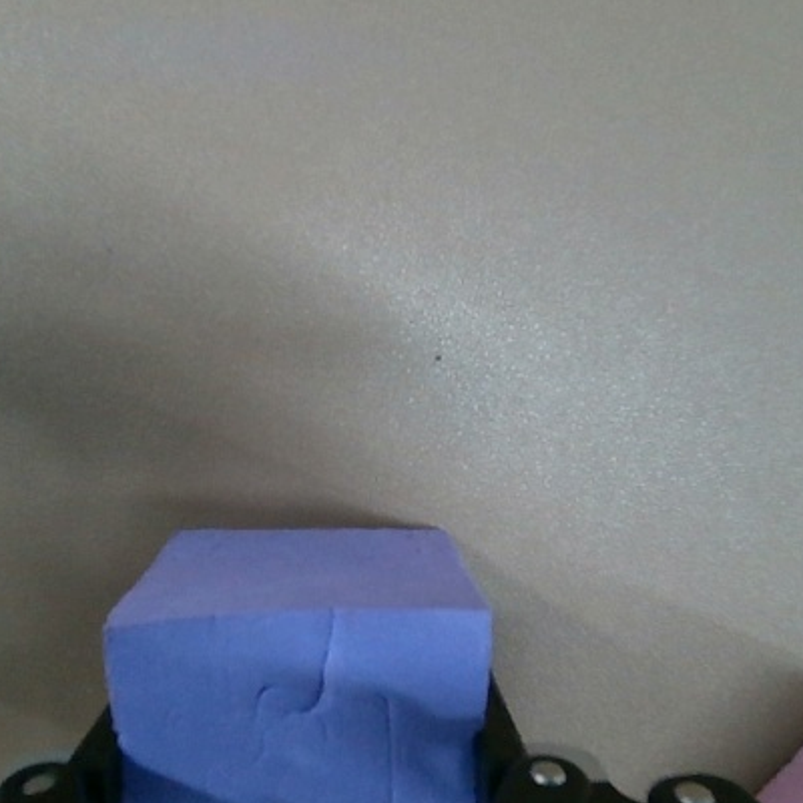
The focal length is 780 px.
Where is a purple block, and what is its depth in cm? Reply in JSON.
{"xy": [300, 671], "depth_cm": 12.3}
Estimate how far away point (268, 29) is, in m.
0.167
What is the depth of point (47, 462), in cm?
17.2
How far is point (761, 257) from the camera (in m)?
0.174
